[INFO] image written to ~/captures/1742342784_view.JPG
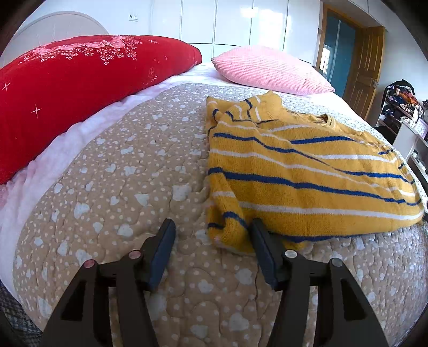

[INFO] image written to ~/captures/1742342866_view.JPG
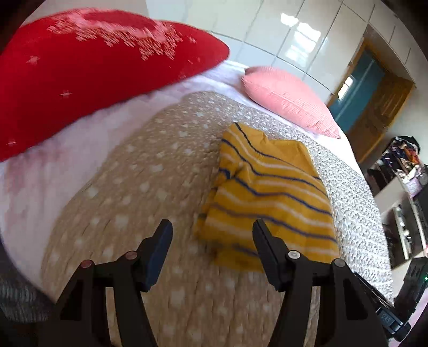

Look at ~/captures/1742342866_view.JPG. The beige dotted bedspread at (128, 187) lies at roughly 0.199 m from the camera.
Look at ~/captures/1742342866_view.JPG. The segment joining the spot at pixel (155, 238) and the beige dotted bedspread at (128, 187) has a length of 0.137 m.
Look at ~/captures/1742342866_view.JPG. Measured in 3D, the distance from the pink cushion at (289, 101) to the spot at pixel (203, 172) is 0.427 m.
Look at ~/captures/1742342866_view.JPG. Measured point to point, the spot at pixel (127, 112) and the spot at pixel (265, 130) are 0.361 m apart.
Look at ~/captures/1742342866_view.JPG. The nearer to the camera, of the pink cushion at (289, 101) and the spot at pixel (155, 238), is the spot at pixel (155, 238).
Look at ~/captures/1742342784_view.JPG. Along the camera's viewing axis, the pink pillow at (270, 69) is 0.369 m out.
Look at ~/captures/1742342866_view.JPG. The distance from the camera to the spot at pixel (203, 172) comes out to 0.259 m.
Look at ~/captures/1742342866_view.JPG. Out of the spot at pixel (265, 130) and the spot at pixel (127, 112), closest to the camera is the spot at pixel (127, 112).
